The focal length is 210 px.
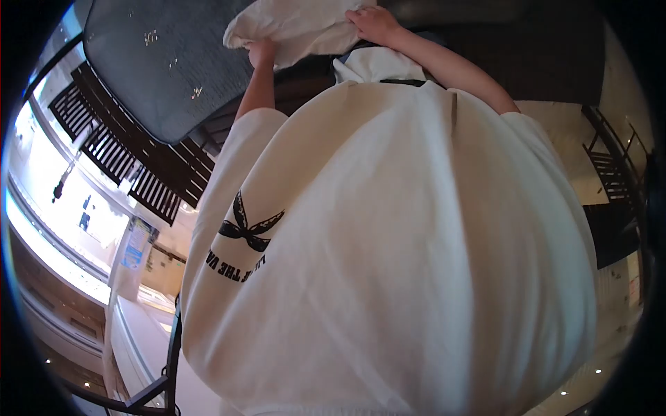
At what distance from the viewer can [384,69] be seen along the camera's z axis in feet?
0.889

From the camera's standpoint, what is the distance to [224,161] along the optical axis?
0.672ft

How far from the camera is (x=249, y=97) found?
29.4cm

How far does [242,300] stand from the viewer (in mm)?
111

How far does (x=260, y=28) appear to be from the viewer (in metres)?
0.351

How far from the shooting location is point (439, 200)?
0.345 feet

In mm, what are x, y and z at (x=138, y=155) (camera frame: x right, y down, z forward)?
(-1783, -427, 1294)

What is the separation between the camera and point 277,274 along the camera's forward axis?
11.3 centimetres

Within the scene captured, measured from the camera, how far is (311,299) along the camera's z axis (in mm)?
103

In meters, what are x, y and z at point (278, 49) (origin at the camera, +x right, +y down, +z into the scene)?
(-0.132, -0.366, 0.402)

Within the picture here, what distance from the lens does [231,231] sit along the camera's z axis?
13.6 cm

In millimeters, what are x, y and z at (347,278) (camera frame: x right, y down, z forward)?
(6, 38, 102)

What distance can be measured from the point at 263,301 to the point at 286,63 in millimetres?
525

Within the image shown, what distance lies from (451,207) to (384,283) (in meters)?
0.053
